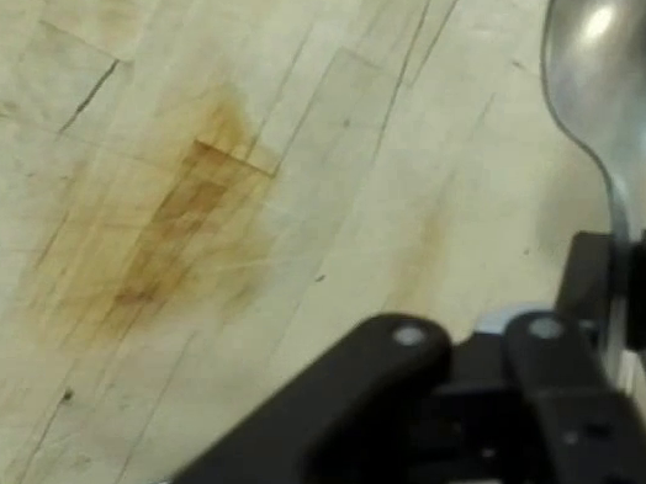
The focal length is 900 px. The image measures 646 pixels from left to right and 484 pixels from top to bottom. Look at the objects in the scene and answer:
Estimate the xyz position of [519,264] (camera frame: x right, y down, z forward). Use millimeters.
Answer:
(60, 7, 271)

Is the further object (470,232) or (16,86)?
(470,232)

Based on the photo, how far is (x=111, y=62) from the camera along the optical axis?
23.9 centimetres

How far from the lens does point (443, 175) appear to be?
0.855 ft

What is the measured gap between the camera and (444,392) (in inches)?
4.45

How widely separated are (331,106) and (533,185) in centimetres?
6.6

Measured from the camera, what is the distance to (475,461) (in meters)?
0.122

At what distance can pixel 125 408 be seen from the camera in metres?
0.261

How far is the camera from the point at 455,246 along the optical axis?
0.874ft

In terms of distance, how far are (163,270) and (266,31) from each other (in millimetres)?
70

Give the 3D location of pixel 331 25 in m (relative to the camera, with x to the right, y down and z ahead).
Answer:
(0.002, -0.059, 0.246)

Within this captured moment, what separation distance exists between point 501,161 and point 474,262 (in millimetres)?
31

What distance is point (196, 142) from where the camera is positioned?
247 mm

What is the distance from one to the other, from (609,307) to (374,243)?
4.84 inches

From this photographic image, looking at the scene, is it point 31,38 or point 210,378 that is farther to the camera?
point 210,378

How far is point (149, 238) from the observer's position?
251 millimetres

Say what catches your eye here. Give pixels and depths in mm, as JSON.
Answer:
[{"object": "pale wood counter", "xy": [365, 117], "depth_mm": 253}]
